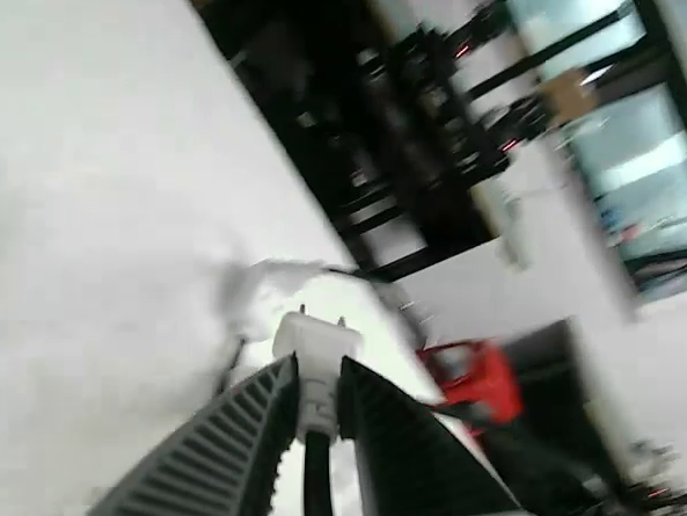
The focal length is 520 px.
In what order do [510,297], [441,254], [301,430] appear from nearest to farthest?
[301,430] → [441,254] → [510,297]

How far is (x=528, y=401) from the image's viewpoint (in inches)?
78.50

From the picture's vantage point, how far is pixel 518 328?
2213 mm

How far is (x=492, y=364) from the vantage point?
5.930 ft

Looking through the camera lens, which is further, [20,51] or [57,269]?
[20,51]

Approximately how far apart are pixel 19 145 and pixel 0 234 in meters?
0.049

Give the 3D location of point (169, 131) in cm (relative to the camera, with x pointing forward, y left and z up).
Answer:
(33.5, 11.0, 8.0)

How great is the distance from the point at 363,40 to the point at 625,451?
177.7cm

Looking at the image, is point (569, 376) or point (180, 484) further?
point (569, 376)

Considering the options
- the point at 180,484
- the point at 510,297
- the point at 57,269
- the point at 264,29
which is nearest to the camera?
the point at 180,484

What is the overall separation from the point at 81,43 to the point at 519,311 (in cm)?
210.8

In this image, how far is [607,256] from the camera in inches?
79.24

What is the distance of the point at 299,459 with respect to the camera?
0.296 meters

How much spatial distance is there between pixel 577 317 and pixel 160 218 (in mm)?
2133

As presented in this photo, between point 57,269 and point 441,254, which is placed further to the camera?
point 441,254

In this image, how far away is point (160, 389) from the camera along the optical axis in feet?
0.781

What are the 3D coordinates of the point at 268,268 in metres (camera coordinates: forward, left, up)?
(0.311, 0.045, -0.006)

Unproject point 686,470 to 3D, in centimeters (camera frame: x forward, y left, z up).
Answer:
(225.3, -148.8, -92.0)

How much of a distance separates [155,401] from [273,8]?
130.7 cm

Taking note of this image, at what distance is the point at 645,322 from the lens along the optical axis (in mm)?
2066

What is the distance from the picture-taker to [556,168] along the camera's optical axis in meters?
1.935

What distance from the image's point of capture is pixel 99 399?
21.1 cm

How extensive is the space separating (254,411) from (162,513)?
0.082ft
